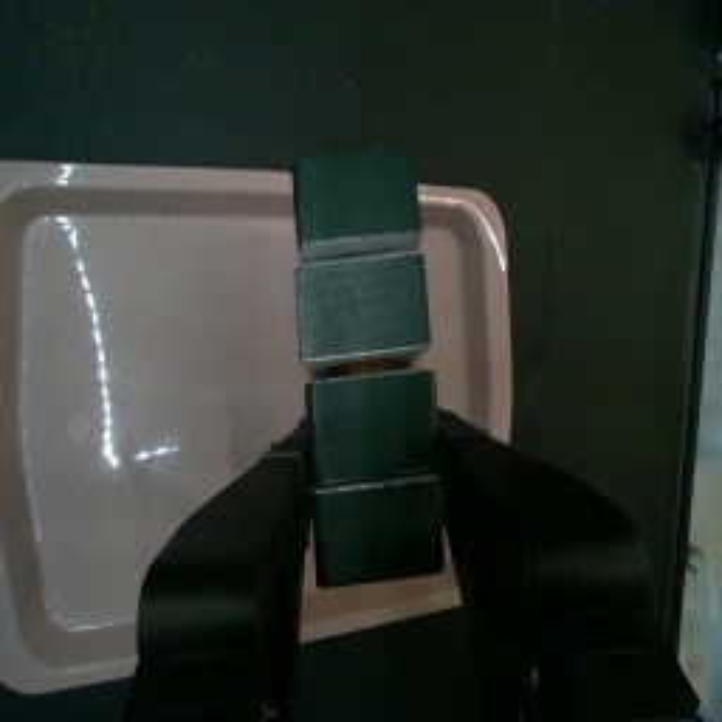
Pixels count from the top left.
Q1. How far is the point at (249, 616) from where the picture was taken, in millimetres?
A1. Maybe 69 mm.

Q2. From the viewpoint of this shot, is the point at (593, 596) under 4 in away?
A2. yep

